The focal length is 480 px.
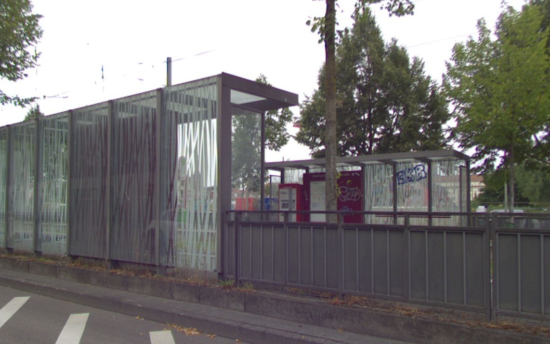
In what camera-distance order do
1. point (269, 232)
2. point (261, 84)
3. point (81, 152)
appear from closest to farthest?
point (269, 232) < point (261, 84) < point (81, 152)

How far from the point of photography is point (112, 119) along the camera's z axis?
7.57 m

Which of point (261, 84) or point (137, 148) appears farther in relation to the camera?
point (137, 148)

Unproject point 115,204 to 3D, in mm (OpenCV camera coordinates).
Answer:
(-2577, 507, 7513)

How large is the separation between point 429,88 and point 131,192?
79.3ft

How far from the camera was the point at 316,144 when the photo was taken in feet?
105

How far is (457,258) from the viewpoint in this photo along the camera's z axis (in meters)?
4.48

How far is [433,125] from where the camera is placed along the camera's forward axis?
30.2 meters

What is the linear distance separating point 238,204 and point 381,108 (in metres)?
23.8

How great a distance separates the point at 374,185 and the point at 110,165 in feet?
41.1

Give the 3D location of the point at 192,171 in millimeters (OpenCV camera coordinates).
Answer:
(-1151, -14, 6594)

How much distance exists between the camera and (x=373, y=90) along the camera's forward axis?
108 feet

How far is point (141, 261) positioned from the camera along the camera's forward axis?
7126 millimetres

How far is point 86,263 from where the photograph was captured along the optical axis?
793 centimetres

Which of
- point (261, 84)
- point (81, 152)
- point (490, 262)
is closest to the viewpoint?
point (490, 262)

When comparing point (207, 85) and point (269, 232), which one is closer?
point (269, 232)

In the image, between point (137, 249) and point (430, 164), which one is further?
point (430, 164)

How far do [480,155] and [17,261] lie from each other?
2417cm

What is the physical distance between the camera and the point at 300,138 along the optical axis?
3033 cm

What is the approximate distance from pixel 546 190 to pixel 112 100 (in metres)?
82.9

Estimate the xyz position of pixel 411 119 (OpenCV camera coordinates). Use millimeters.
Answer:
(7388, -2785, 27695)

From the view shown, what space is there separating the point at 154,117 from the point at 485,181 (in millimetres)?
23195

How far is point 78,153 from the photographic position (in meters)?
8.31
